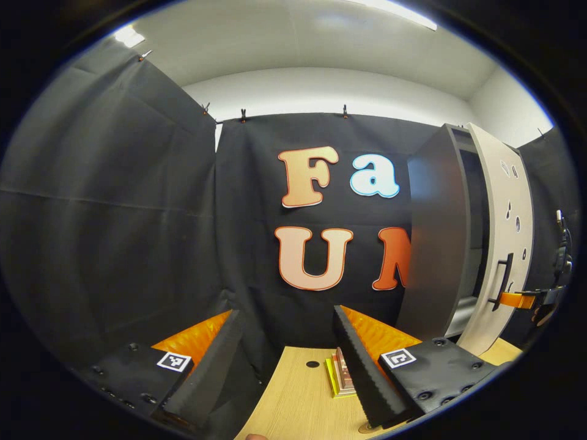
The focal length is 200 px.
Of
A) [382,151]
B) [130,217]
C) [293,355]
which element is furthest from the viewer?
[382,151]

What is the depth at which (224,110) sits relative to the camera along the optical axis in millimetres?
1048

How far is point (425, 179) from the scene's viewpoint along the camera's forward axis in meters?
0.537

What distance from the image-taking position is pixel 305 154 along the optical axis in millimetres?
916

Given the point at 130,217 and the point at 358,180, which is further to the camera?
the point at 358,180

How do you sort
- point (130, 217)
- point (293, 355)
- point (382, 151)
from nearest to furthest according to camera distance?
point (130, 217), point (293, 355), point (382, 151)

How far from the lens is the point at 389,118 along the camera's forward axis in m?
0.904

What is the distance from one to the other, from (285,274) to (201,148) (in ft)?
2.535

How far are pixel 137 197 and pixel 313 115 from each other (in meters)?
0.971

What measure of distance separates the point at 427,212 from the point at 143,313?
3.162 ft

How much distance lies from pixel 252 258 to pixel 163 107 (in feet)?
2.800

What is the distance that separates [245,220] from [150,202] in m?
0.481

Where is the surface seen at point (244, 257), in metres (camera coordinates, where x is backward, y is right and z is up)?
(-0.898, -0.235, -0.204)

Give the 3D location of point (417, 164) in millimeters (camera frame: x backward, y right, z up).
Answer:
(-579, 453, 231)

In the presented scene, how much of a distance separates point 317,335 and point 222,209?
85.0 centimetres

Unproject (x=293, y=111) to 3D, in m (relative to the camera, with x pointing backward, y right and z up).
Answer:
(-1.012, 0.007, 0.742)

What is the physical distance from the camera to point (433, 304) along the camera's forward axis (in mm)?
412

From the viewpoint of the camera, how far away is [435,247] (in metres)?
0.471

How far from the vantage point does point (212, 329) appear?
10.2cm

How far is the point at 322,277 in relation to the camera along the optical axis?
32.67 inches

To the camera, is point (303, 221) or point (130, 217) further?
point (303, 221)

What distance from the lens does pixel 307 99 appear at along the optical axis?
104.4 cm
